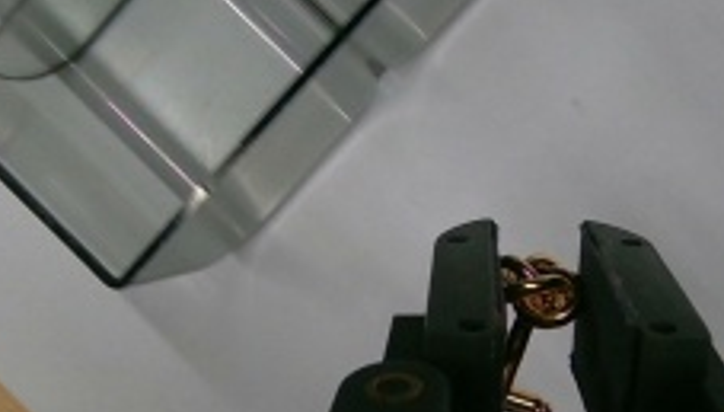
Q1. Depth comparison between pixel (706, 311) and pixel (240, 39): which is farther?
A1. Pixel (240, 39).

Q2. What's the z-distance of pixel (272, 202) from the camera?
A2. 17.2 centimeters.

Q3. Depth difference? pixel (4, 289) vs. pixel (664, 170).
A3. 3.8 centimeters.

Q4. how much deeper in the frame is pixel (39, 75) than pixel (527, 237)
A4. 2.6 centimeters.

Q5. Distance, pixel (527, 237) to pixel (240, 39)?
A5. 8.2 centimeters.

